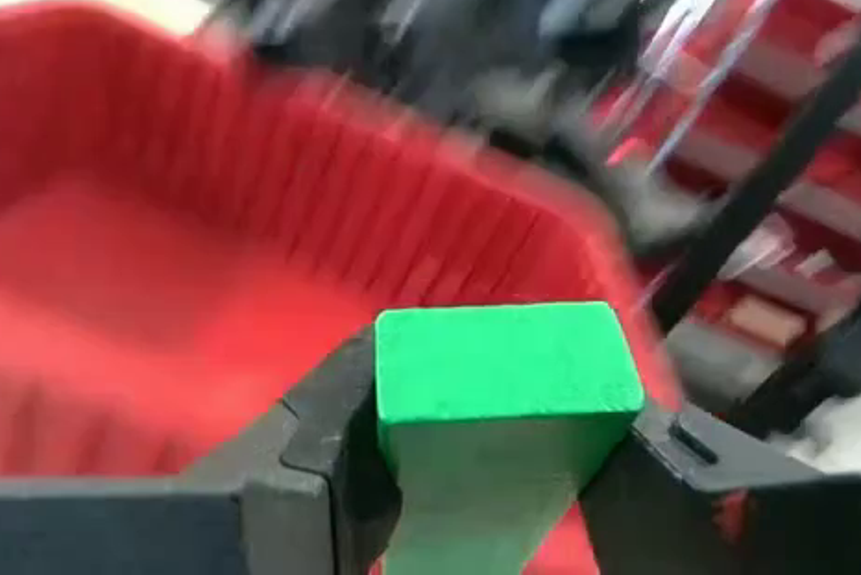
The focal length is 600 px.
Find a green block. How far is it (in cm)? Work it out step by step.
Location: (503, 370)
Endpoints: (378, 444), (626, 434)
Apparent size = √((626 − 378)² + (444 − 434)²) = 248 px
Physical size ≈ 3.1 cm
Distance = focal length × physical size / apparent size = 600 × 3.1 / 248 = 7.5 cm
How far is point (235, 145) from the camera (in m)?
0.590
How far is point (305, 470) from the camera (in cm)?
6.1
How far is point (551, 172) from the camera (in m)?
1.166
